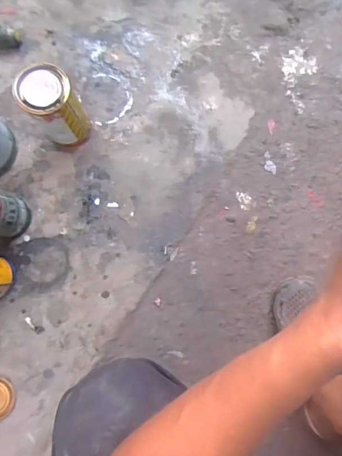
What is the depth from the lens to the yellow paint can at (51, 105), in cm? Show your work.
Opposite edges: (23, 70), (86, 140)
True size across the line of sight ≈ 14.2 cm
Size in pixels = √((86 - 23)² + (140 - 70)²) = 94 px
Focal length ≈ 350 px
Depth = focal length × true size / size in pixels = 350 × 14.2 / 94 = 52.9 cm
